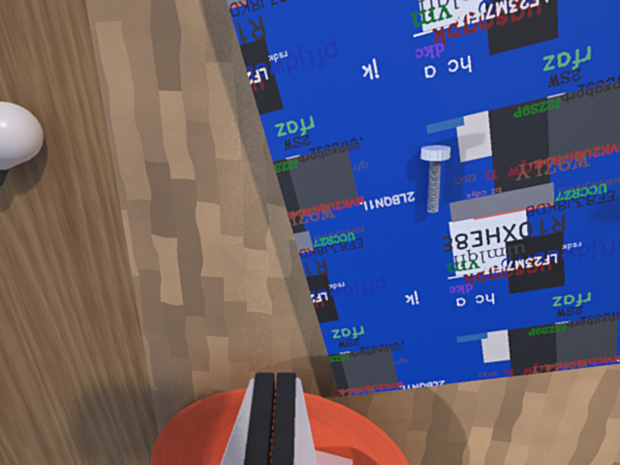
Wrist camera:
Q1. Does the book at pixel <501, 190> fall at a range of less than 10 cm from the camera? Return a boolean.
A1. false

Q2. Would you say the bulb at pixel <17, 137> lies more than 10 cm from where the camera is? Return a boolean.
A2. true

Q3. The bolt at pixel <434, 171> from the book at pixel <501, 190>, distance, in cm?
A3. Roughly 3.5 cm.

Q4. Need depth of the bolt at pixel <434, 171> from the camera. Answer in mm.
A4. Approximately 174 mm.

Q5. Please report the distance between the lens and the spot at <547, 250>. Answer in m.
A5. 0.191 m.

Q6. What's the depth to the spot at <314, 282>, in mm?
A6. Looks like 210 mm.

